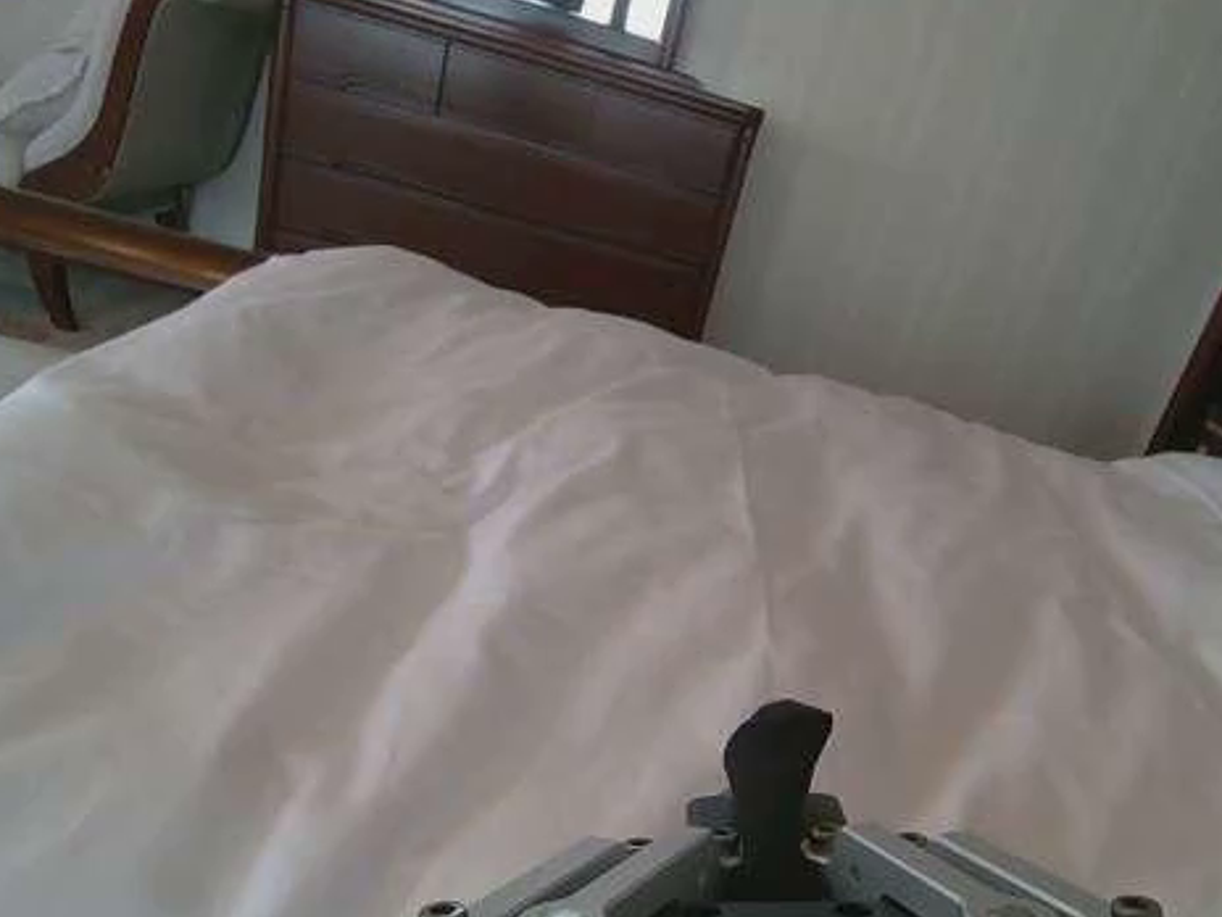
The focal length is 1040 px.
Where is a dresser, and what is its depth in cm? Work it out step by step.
Pixel: (564, 172)
Edges: (272, 109), (736, 205)
Size in the image = sqrt((736 - 272)^2 + (205 - 109)^2) = 474 px
Physical size ≈ 113.1 cm
Distance = focal length * physical size / size in the image = 1040 * 113.1 / 474 = 248.2 cm
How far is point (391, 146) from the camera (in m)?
2.498
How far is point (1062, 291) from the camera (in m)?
3.205
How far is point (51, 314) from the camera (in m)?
2.446
